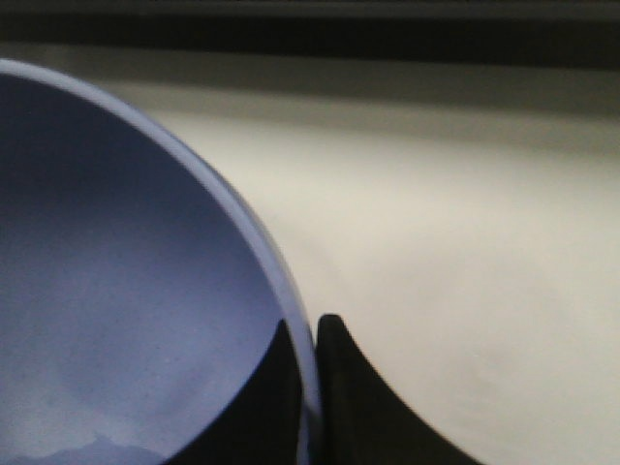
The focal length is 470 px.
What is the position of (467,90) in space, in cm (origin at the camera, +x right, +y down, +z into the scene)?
(9.7, -8.3, 30.0)

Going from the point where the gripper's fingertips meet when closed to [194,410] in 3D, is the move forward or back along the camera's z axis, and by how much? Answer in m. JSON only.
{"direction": "forward", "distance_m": 0.029}

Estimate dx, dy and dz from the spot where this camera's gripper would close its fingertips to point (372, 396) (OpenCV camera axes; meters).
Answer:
(0.009, -0.003, -0.039)

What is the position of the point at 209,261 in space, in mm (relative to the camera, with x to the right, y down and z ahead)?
(-32, 12, 145)

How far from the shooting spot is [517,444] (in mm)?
354

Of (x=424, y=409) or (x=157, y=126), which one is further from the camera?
(x=424, y=409)

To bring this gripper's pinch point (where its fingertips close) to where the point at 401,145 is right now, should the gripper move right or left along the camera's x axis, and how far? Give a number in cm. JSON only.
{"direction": "right", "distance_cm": 5.9}

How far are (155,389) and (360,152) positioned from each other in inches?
8.85

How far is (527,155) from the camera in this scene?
301 mm

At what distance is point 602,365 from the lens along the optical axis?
322 mm

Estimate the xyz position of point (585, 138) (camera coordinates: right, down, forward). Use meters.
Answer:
(0.163, -0.051, 0.288)

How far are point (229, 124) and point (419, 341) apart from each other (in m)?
0.22

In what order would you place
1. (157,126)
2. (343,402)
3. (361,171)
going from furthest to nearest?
(361,171)
(157,126)
(343,402)

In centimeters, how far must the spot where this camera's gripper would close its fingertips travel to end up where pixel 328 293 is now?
25.4

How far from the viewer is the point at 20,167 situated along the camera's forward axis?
13.4 centimetres

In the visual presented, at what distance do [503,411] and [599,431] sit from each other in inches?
2.51

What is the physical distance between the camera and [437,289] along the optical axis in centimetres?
34.3

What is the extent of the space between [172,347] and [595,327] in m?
0.29

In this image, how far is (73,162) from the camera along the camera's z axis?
134 mm

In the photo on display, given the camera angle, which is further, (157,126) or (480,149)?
(480,149)

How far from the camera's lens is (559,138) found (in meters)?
0.29

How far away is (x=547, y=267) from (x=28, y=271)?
29.6 centimetres

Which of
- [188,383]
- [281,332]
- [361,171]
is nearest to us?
[281,332]

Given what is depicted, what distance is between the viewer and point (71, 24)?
0.31 m

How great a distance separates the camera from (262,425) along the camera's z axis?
7.0 centimetres

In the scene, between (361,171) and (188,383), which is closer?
(188,383)

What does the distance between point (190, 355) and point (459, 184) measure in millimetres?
227
